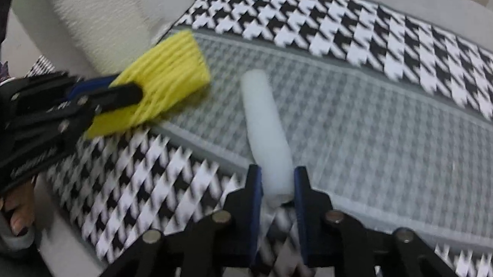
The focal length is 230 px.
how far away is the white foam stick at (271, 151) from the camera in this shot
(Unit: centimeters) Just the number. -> 14.1
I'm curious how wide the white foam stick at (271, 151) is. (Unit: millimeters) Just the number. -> 24
